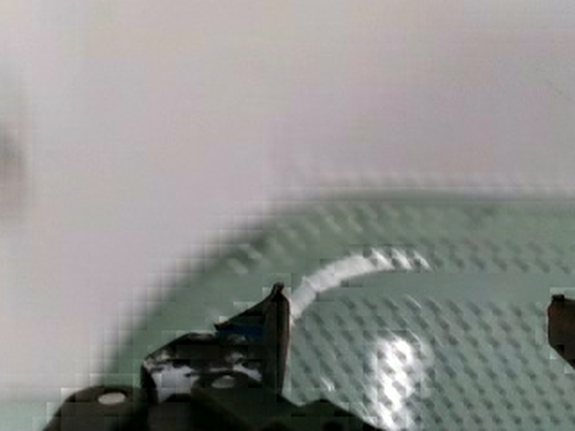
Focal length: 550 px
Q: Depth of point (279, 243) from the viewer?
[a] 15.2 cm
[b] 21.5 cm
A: b
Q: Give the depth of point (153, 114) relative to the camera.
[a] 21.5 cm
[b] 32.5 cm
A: a
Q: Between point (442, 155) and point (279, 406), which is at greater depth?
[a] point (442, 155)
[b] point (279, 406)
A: a
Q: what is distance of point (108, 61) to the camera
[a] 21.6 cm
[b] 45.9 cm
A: a
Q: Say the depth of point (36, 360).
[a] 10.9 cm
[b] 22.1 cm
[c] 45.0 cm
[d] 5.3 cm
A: b
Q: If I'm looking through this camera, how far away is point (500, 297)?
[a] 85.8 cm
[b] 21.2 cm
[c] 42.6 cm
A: b
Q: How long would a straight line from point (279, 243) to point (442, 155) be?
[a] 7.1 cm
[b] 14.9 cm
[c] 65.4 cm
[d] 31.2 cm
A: a
